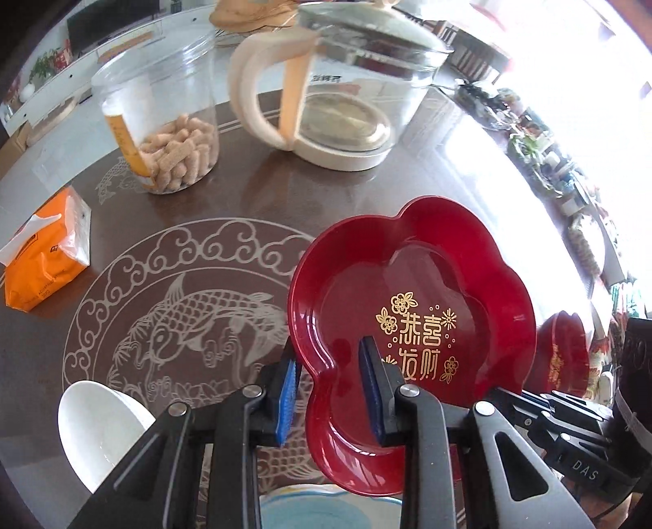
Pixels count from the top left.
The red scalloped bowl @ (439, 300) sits 0.161 metres from the camera.
